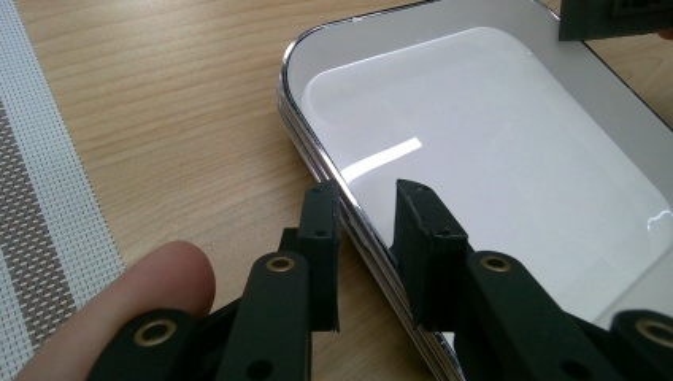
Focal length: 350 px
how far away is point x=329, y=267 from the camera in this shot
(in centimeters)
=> about 7.1 centimeters
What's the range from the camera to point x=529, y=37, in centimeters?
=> about 18.6 centimeters
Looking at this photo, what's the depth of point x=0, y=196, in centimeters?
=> about 10.5 centimeters
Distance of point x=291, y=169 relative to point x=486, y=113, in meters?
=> about 0.100 meters
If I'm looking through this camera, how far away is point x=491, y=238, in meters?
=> about 0.128 meters
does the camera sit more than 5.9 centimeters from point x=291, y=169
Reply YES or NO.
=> YES
